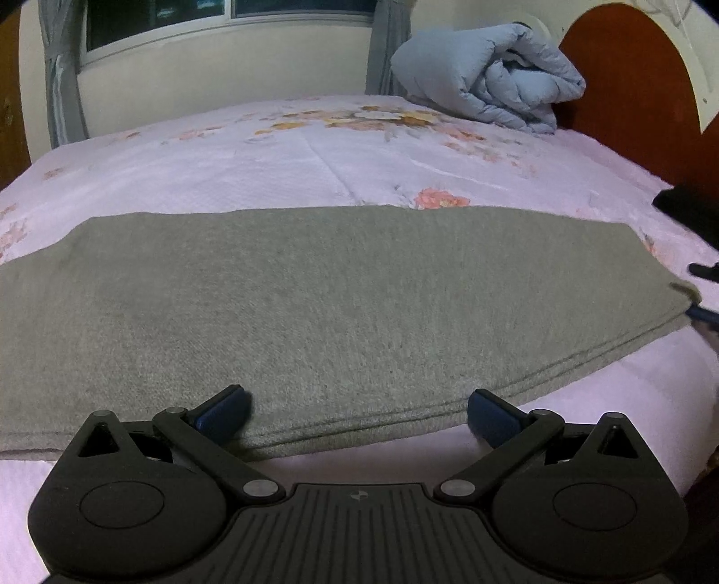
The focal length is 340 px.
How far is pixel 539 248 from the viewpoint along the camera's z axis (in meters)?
0.257

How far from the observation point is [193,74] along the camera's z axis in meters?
1.180

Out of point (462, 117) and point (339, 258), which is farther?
point (462, 117)

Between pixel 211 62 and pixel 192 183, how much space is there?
1.435m

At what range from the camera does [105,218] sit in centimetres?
25.2

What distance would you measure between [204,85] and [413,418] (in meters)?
1.776

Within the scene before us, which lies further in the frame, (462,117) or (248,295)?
(462,117)

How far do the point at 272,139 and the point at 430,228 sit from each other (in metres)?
0.389

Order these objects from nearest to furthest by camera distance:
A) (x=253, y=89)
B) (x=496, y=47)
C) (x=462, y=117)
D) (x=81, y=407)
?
(x=81, y=407) < (x=496, y=47) < (x=462, y=117) < (x=253, y=89)

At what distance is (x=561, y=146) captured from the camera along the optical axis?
2.397 feet

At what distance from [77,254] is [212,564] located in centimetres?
31.2

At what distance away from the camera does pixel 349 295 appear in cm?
20.7

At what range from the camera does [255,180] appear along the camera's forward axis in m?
0.356

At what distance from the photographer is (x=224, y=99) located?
51.92 inches

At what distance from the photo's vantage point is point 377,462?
0.130 m

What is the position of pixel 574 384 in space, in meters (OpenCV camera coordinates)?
(0.122, 0.042, 0.161)

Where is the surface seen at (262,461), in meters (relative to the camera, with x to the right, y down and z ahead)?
(-0.041, 0.062, 0.124)

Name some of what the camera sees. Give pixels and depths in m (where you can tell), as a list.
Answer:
- wooden headboard (630, 90)
- bed (359, 157): 0.426 m
